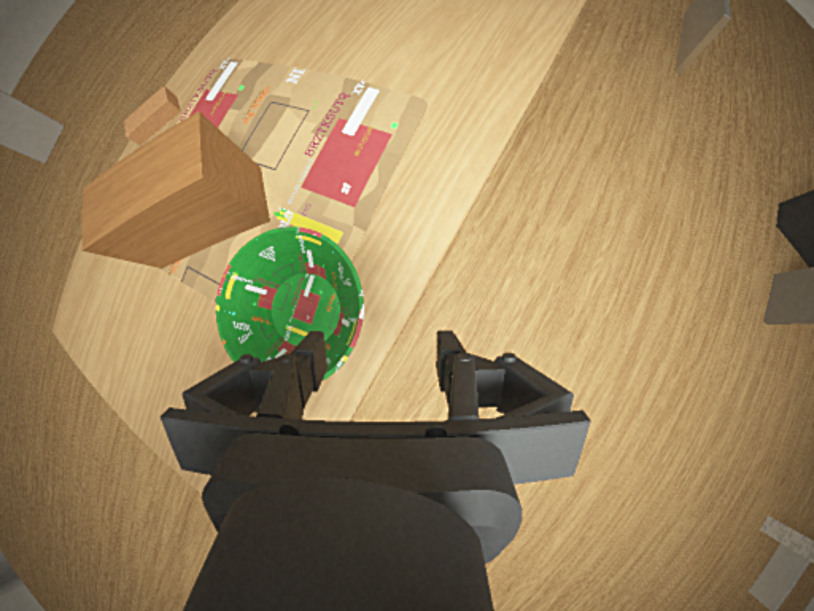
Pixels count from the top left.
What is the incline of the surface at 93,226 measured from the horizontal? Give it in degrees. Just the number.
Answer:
0
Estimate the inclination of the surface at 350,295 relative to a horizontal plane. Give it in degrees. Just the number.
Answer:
60
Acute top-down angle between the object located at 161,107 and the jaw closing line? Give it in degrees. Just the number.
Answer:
28
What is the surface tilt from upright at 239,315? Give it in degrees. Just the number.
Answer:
30
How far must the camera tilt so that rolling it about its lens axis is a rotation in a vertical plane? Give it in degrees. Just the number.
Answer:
85
